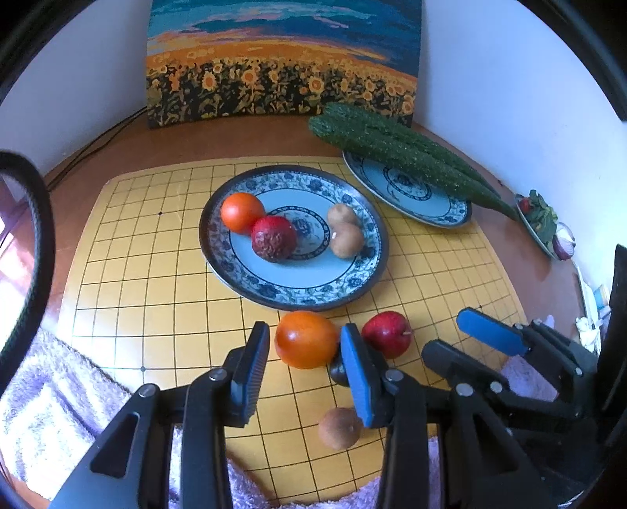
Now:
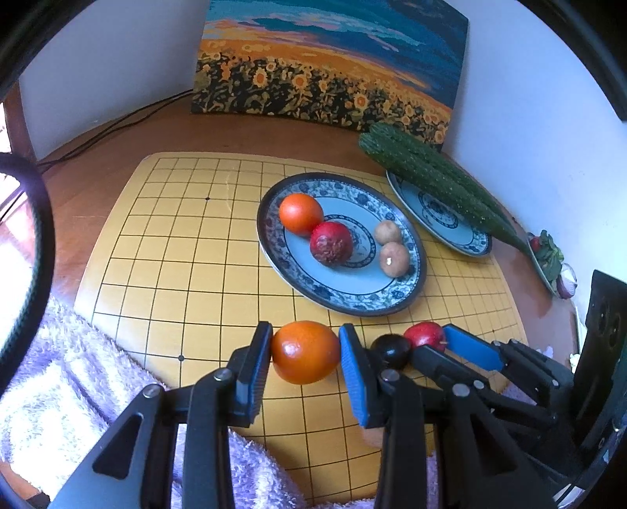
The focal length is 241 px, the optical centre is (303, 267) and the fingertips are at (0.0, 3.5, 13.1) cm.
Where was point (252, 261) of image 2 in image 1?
[200, 269]
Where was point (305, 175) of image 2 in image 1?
[252, 172]
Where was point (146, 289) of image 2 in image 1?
[111, 309]
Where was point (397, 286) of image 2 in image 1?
[355, 273]
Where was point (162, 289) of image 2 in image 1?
[125, 307]
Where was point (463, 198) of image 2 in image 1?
[430, 167]
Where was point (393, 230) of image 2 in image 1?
[344, 212]
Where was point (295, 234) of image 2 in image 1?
[239, 235]
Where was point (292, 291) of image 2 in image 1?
[235, 293]
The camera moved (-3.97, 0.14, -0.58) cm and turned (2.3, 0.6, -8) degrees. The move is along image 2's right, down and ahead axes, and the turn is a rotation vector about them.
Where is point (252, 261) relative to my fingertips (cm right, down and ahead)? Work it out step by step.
In image 1: (200, 269)
Lens distortion: too large to triangulate
Depth by eye ~ 16.9 cm
Right of the camera = (x - centre x) * depth / focal length = (252 - 303) * 16.9 / 241 = -3.6 cm
Down from the camera = (y - centre y) * depth / focal length = (261 - 267) * 16.9 / 241 = -0.4 cm
From the fingertips = (right, down, depth) - fingertips = (-3.6, -0.4, 16.9) - (0.0, 3.5, 13.1) = (-3.6, -3.9, 3.8) cm
Would closing now pinch that exact spot? no
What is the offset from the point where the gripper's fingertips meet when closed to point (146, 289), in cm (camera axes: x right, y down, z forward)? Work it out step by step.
In image 1: (111, 309)
Lens distortion: too large to triangulate
Depth by eye ~ 13.6 cm
Right of the camera ~ -10.5 cm
Down from the camera ~ 1.5 cm
From the fingertips = (right, down, depth) - fingertips = (-10.5, 1.5, 13.6) - (0.0, 3.5, 13.1) = (-10.5, -2.0, 0.5) cm
Would closing now pinch that exact spot? no
